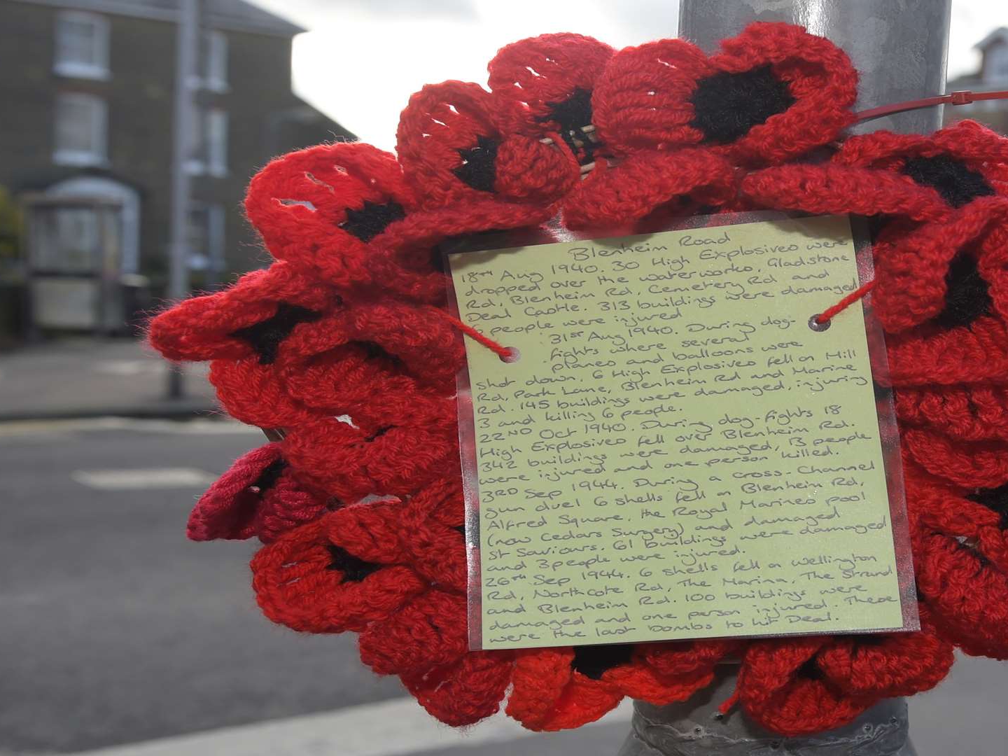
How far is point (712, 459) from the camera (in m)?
0.587
